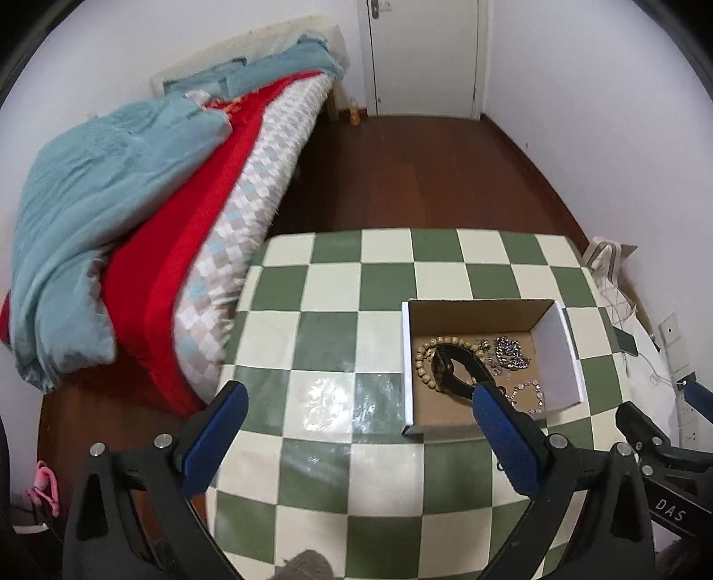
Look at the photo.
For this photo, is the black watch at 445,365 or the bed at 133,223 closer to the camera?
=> the black watch
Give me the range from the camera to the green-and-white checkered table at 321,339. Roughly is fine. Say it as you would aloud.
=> thirty-three centimetres
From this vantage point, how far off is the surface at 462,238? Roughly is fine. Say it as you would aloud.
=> forty-one centimetres
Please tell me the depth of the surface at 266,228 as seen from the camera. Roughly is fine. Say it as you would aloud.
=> fifty-three centimetres
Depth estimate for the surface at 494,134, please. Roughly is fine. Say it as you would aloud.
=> one hundred sixty-one centimetres
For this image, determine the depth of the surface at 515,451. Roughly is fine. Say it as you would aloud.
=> seven centimetres
